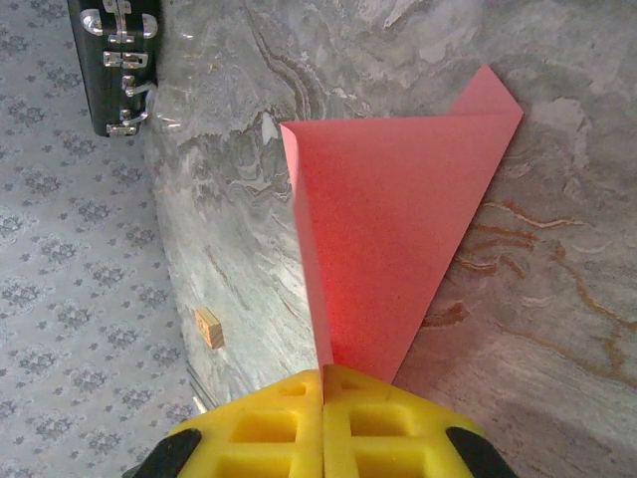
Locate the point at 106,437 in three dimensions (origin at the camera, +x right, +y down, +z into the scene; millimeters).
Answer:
(-374, 346, 672)

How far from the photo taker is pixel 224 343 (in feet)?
1.431

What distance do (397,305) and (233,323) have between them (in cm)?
29.5

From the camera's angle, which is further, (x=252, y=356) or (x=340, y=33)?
(x=252, y=356)

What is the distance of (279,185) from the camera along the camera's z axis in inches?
9.11

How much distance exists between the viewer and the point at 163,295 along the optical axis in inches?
28.60

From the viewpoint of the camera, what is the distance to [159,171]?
22.46 inches

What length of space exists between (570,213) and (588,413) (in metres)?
0.052

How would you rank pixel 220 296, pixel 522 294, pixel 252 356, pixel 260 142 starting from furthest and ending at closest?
pixel 220 296 > pixel 252 356 > pixel 260 142 > pixel 522 294

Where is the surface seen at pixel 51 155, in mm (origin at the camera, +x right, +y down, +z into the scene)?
(-441, -137, 631)

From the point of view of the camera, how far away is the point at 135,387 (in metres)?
0.696

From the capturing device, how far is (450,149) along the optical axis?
0.329 ft

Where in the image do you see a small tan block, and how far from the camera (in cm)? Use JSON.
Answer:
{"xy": [208, 328], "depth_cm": 42.9}

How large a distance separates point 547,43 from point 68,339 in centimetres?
75.9

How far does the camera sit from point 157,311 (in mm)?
712

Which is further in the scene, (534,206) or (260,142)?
(260,142)

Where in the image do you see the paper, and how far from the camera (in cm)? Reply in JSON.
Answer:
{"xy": [388, 219], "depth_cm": 10.5}

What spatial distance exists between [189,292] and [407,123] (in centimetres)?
52.2

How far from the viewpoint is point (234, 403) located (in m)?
0.073
